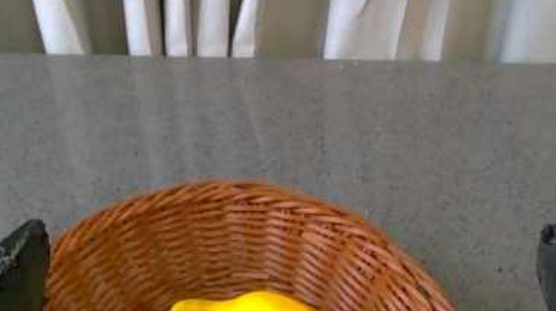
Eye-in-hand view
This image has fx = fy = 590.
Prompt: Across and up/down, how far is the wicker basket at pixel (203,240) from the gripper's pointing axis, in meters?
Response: left 0.03 and down 0.18

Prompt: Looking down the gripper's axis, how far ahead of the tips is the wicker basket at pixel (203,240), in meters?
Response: 0.20

